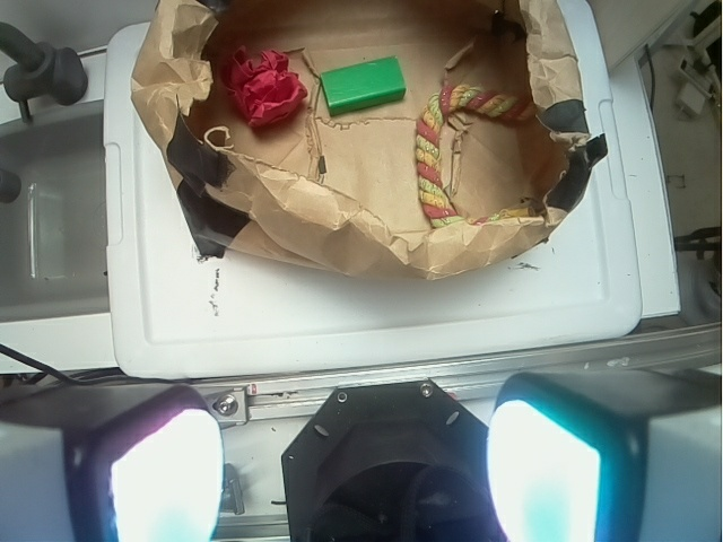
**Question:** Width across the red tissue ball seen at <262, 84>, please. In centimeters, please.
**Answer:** 4.7 cm

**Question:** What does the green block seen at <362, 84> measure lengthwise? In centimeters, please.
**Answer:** 6.2 cm

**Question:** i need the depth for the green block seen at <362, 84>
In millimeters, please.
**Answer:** 283 mm

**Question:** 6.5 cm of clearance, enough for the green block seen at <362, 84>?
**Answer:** yes

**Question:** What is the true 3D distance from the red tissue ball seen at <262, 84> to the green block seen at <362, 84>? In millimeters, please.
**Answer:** 77 mm

